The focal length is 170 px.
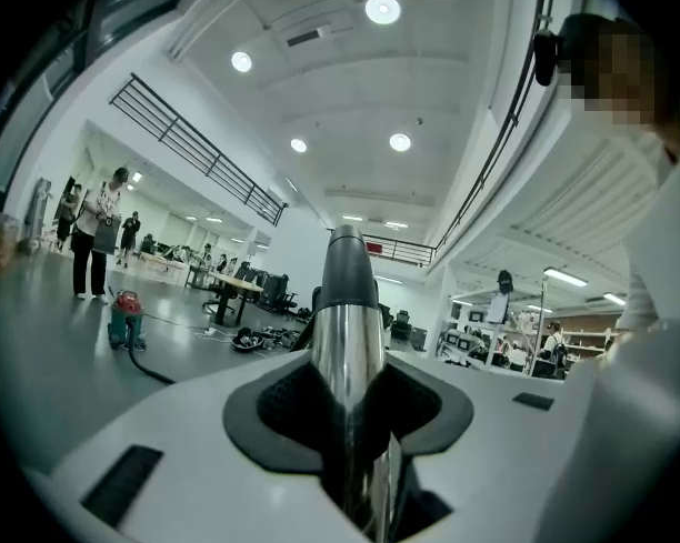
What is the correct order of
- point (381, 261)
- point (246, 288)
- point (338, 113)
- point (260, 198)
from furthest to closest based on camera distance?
point (381, 261)
point (260, 198)
point (338, 113)
point (246, 288)

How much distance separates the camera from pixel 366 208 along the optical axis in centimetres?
804.8

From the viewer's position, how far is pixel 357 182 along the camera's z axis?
20.980ft

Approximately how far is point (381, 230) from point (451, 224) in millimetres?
5020

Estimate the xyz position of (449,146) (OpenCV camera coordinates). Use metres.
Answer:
(2.858, -3.298, 3.278)

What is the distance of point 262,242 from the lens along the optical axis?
6254mm

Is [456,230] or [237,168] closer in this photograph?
[456,230]

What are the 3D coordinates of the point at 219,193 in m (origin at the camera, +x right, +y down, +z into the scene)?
(-3.342, -2.136, 3.822)

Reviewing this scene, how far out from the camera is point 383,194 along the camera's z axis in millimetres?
6597

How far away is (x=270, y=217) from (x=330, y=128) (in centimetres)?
375.4

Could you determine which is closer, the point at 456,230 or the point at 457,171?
the point at 456,230

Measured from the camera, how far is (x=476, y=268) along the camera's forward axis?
340.2cm

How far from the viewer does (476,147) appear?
100.91 inches

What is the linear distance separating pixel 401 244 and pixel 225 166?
6.560 m

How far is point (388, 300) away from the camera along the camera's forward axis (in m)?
6.771

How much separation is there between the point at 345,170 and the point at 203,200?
489.7cm

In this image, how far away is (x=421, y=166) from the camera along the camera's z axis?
442.6cm
